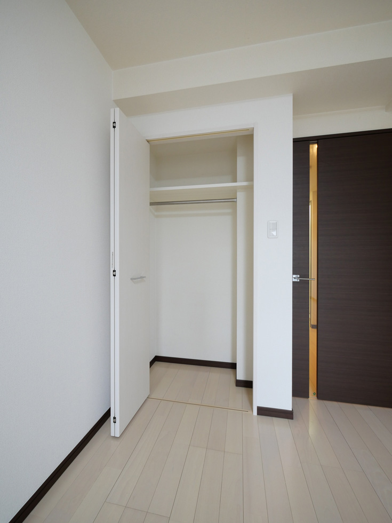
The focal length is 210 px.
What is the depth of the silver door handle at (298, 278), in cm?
161.7
